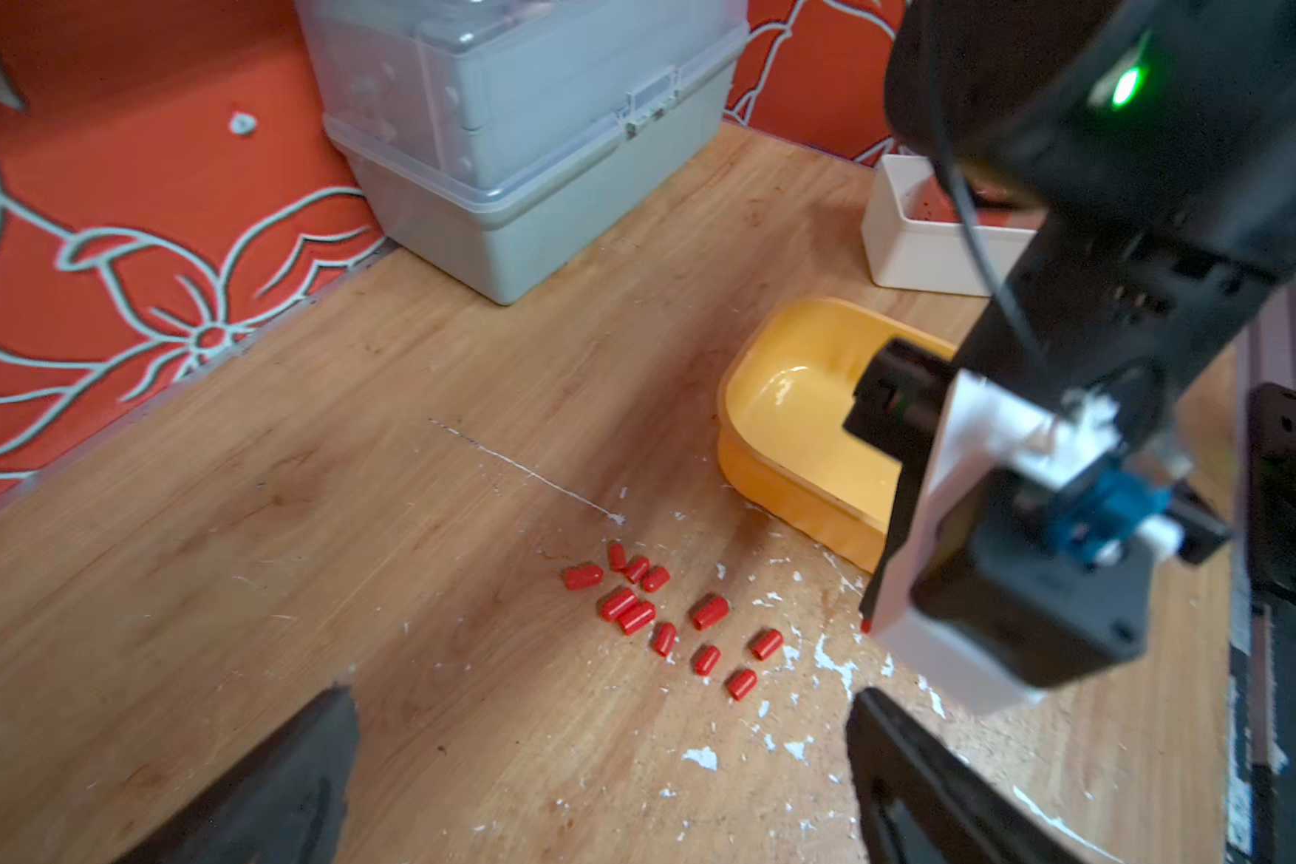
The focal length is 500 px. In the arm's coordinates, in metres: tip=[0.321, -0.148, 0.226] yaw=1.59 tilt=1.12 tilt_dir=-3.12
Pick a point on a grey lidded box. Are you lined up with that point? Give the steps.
Grey lidded box: pixel (529, 152)
Going straight down, the gripper lands at: (602, 789)
Gap right in the image ≈ -0.049 m
Gap up in the image ≈ 0.375 m
Image right, in the arm's axes = (cos(yaw), sin(yaw)) = (cos(1.59), sin(1.59)) = (-0.019, 1.000)
Image up, in the arm's axes = (-sin(yaw), cos(yaw)) = (-1.000, -0.019)
Move = gap right * image right + gap up * image up = -0.049 * (-0.019, 1.000) + 0.375 * (-1.000, -0.019) = (-0.374, -0.056) m
Goal = tip + move = (0.321, -0.148) + (-0.374, -0.056) = (-0.053, -0.204) m
Distance to move = sqrt((-0.374)^2 + (-0.056)^2) = 0.378 m
Lined up (within 0.02 m)? 0.378 >= 0.02, so no
